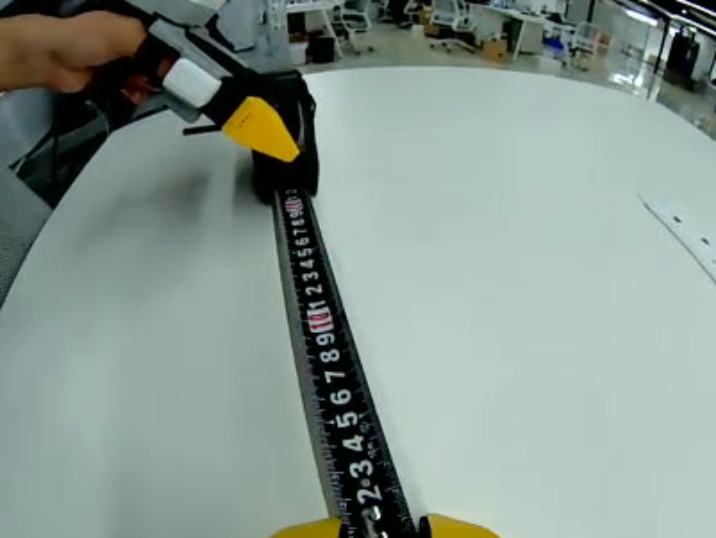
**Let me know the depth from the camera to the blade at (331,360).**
I'd estimate 15.3 cm.

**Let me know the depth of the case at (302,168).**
I'd estimate 25.1 cm.

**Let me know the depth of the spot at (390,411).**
I'd estimate 14.7 cm.

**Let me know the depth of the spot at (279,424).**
I'd estimate 14.5 cm.

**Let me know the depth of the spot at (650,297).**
I'd estimate 18.3 cm.

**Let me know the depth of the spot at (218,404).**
I'd estimate 15.3 cm.

